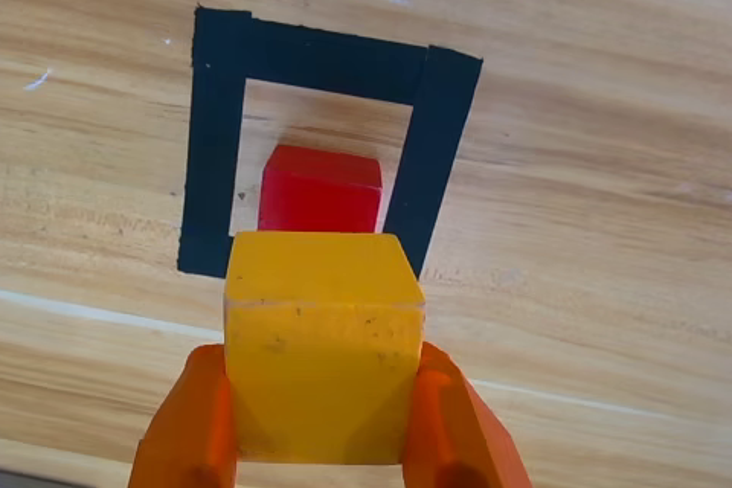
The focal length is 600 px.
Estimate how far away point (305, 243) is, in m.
0.14
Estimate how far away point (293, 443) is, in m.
0.14
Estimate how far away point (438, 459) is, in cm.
10.6
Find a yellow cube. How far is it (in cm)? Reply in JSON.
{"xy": [324, 308], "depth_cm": 12.1}
